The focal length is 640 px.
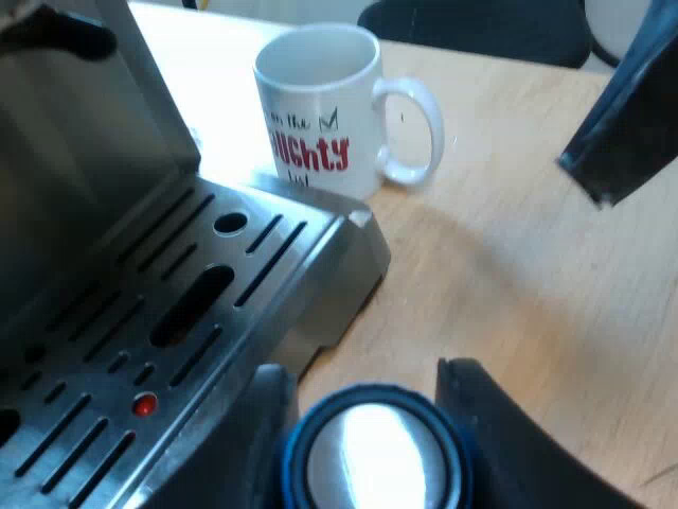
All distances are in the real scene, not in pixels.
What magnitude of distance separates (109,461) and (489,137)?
34.6 cm

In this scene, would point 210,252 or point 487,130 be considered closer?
point 210,252

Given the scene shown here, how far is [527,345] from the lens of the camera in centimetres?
34.6

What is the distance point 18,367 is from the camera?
0.300m

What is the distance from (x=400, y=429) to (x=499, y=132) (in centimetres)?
42.9

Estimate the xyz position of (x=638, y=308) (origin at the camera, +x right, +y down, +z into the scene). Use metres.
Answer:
(0.160, 0.021, 0.356)

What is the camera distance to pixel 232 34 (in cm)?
64.2

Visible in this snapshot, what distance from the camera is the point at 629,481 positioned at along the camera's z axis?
0.290 meters

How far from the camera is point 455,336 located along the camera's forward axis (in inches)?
13.99

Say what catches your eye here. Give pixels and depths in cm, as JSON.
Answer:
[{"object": "brushed-metal silver drip tray", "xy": [339, 250], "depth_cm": 33.8}, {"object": "glossy white ceramic mug", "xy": [318, 106], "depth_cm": 38.2}]

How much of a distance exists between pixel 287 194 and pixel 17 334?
157 mm

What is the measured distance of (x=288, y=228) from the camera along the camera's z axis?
1.136ft

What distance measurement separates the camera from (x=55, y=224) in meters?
0.327

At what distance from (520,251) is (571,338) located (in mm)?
70

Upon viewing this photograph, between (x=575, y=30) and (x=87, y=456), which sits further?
(x=575, y=30)

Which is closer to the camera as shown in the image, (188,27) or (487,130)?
(487,130)

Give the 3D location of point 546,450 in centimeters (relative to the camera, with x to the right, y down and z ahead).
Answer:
(2.6, 2.3, 8.4)

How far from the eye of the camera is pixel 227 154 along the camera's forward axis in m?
0.497
